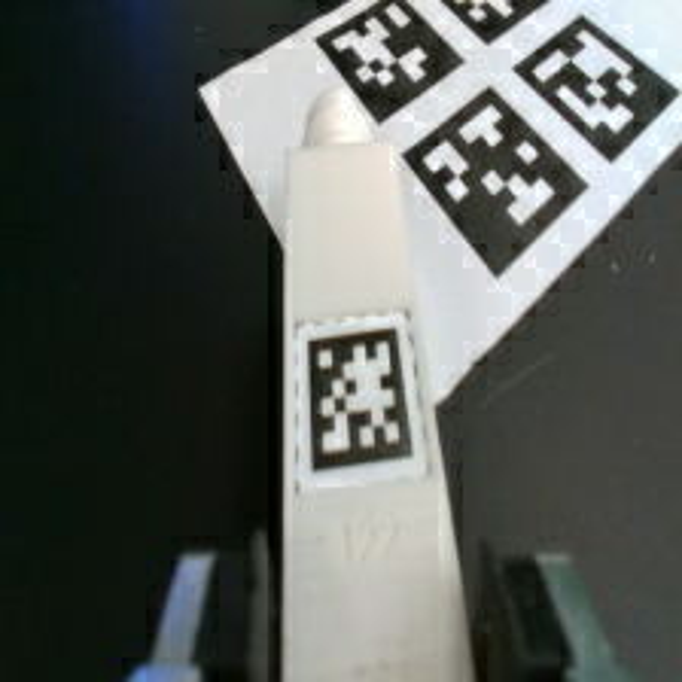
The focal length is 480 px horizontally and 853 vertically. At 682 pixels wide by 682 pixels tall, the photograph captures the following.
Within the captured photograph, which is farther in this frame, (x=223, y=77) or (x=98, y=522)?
(x=223, y=77)

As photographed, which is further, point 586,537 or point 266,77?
point 266,77

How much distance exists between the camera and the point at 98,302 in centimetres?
15.3

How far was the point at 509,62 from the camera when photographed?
0.682 ft

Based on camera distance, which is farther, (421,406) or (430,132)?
(430,132)

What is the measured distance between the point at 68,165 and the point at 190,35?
0.067 metres

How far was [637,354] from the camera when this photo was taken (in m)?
0.141

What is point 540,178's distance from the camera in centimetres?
17.5

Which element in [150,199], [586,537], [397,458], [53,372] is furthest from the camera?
[150,199]

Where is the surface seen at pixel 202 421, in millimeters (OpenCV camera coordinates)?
(-40, 13, 134)

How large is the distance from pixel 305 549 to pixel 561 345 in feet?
0.310

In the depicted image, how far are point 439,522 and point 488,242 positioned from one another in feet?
0.296

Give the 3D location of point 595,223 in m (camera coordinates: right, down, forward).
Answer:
(0.085, -0.021, 0.164)

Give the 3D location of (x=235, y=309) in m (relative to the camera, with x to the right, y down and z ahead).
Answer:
(-0.035, -0.005, 0.151)

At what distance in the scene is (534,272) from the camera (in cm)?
15.5

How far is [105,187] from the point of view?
17.8 centimetres

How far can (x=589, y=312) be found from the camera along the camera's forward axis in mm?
148

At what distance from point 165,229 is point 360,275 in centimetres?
8.8

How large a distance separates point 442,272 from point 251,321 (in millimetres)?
62

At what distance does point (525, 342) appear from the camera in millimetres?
143

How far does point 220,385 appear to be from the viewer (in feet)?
0.456

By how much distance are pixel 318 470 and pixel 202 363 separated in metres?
0.065

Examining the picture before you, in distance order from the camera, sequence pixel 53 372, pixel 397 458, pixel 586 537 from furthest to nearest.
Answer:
pixel 53 372 → pixel 586 537 → pixel 397 458
